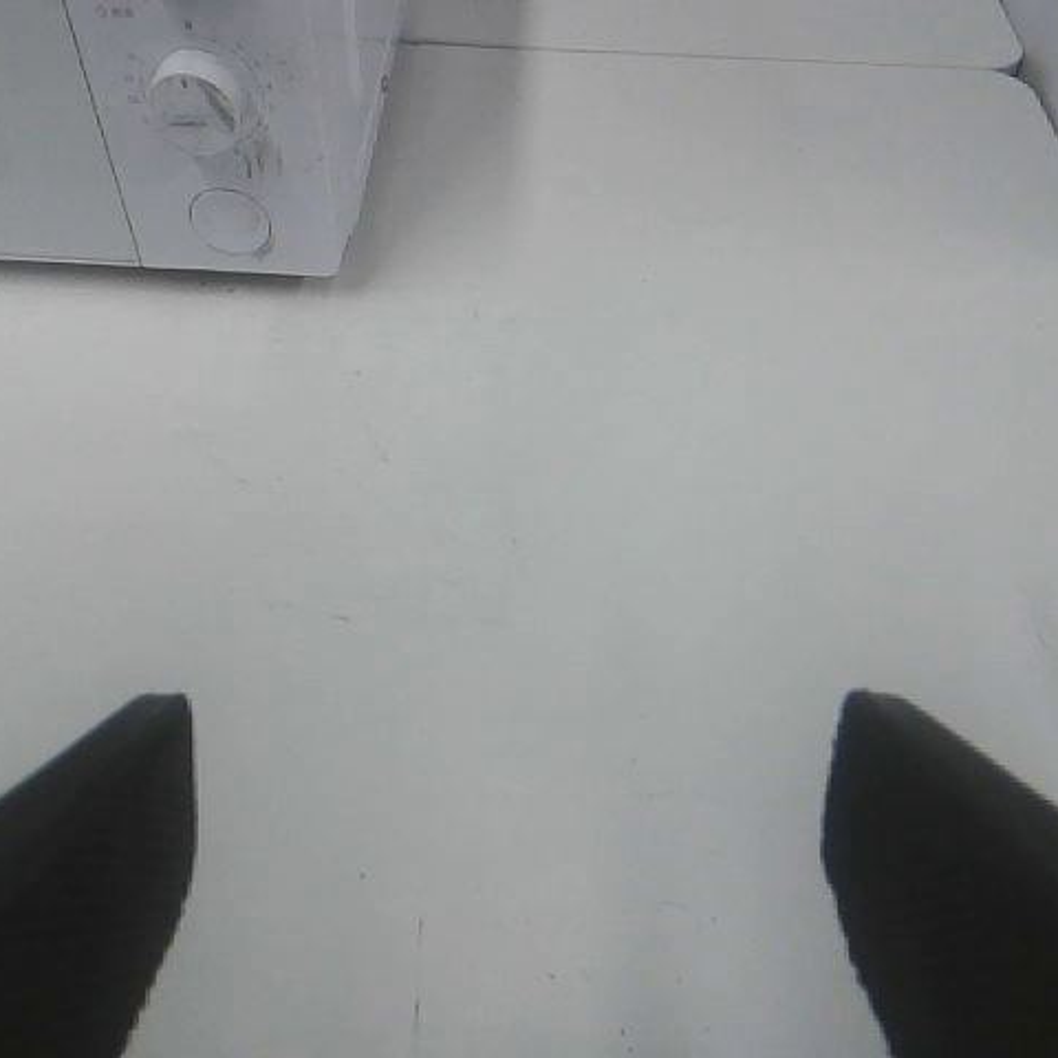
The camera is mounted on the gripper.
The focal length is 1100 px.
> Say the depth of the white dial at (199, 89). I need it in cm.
Close to 42.7 centimetres.
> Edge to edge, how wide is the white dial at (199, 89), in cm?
About 4.0 centimetres.
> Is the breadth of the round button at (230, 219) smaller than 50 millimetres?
yes
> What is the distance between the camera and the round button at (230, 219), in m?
About 0.494 metres from the camera.
